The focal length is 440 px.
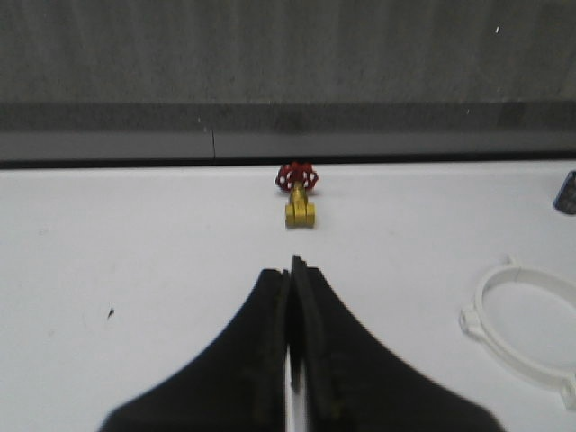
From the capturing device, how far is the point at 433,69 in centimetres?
54.8

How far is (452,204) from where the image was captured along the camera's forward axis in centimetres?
54.6

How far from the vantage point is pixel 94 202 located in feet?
1.779

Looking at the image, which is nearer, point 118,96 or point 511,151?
point 118,96

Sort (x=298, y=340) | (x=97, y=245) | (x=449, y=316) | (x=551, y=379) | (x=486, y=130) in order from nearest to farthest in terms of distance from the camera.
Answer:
1. (x=298, y=340)
2. (x=551, y=379)
3. (x=449, y=316)
4. (x=97, y=245)
5. (x=486, y=130)

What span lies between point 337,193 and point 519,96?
0.266 meters

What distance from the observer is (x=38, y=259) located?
0.470 m

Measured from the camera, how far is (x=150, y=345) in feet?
1.288

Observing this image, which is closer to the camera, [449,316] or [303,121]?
[449,316]

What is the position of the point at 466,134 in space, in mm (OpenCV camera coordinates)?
(238, -82, 594)

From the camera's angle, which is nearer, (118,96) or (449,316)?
(449,316)

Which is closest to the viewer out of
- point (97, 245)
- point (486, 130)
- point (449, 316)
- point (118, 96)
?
point (449, 316)

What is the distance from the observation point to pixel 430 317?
418mm

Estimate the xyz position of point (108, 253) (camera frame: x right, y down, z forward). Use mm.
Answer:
(-194, 62, 478)

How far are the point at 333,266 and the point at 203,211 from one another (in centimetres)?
17.3

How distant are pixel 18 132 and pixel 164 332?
34.1 centimetres

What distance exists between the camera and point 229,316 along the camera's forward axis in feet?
1.370

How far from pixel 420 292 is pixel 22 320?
1.243ft

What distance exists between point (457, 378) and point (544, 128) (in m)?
0.388

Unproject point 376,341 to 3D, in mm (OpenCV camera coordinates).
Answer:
(16, 27, 82)

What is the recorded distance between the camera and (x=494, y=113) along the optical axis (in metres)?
0.571

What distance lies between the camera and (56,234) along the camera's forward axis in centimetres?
49.9

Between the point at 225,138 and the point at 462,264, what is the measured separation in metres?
0.325
